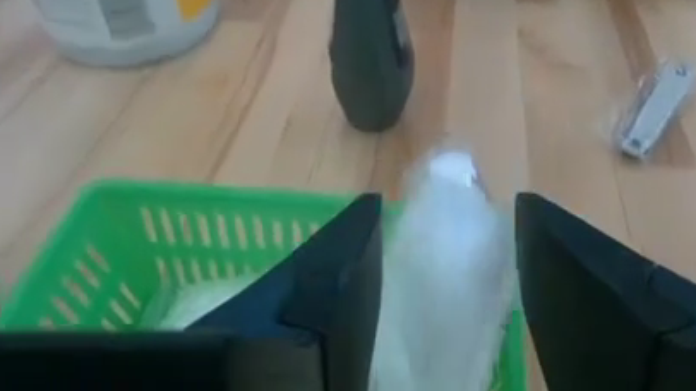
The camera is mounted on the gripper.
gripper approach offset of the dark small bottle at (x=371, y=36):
6.4 inches
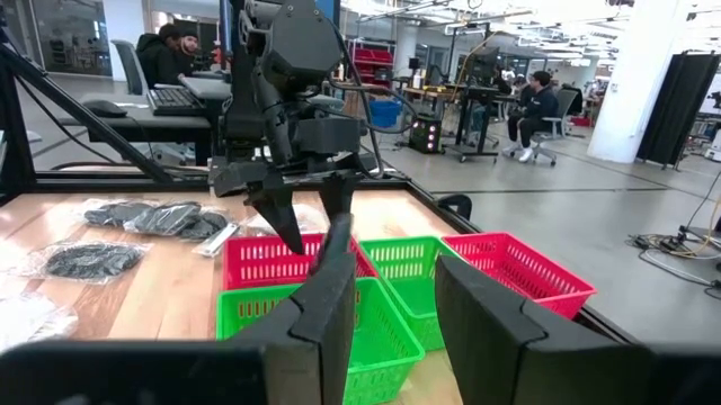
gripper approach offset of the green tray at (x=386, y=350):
6.8 inches
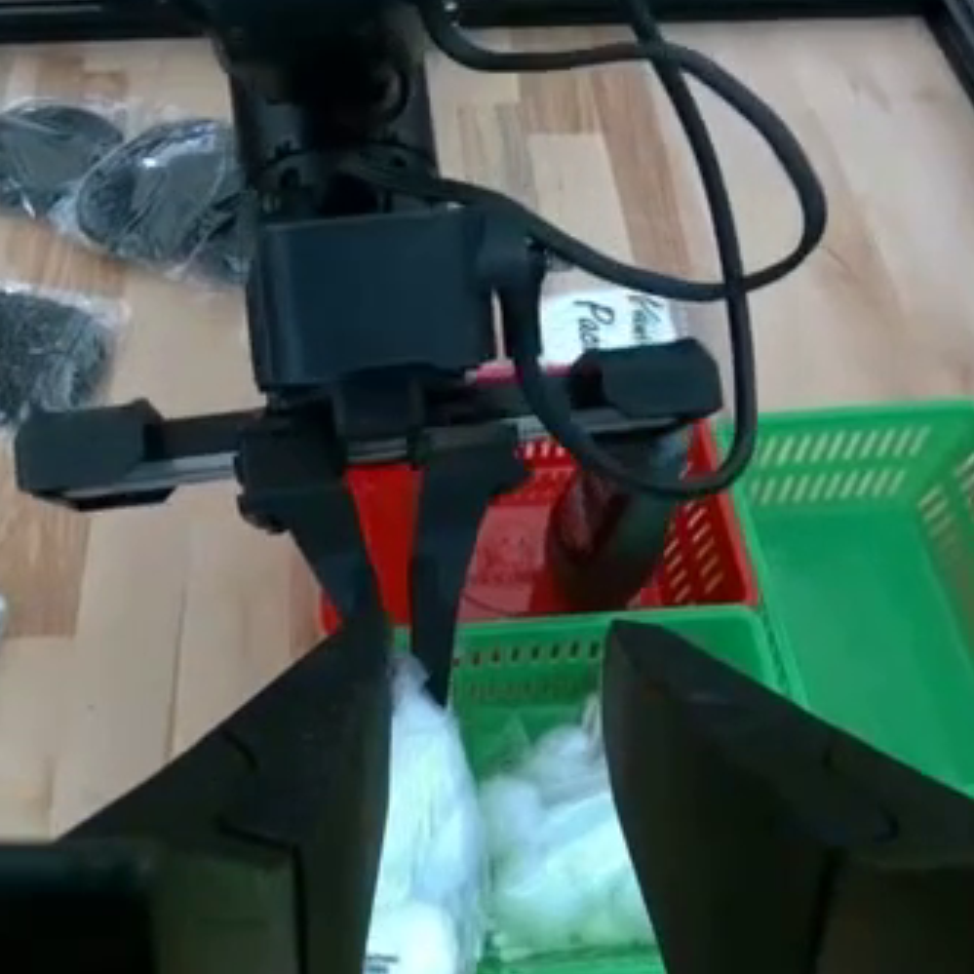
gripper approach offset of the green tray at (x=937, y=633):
9.5 inches
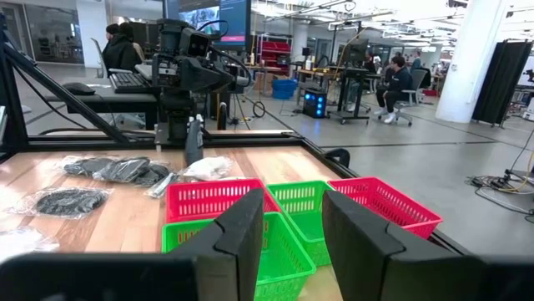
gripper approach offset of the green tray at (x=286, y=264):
6.9 inches
